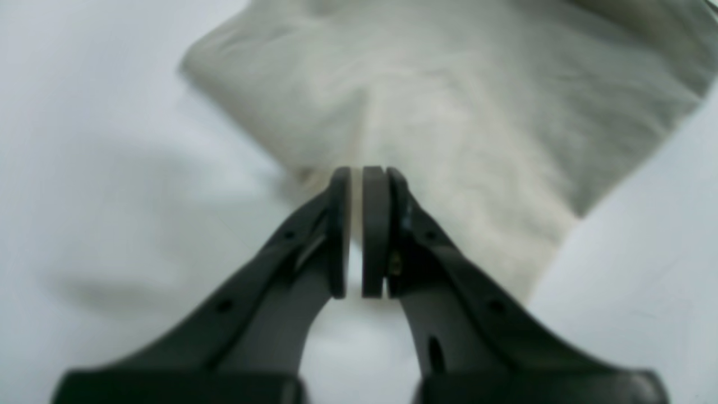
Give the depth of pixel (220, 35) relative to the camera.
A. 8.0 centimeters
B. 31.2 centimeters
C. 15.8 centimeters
C
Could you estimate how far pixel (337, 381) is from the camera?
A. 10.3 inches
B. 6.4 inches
B
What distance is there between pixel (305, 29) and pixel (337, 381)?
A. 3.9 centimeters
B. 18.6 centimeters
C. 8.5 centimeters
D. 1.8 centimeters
B
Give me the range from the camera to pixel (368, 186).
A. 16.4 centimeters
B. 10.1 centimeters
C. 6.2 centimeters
B
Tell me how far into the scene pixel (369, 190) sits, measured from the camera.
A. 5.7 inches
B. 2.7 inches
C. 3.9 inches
C
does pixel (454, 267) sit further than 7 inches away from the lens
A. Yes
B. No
B
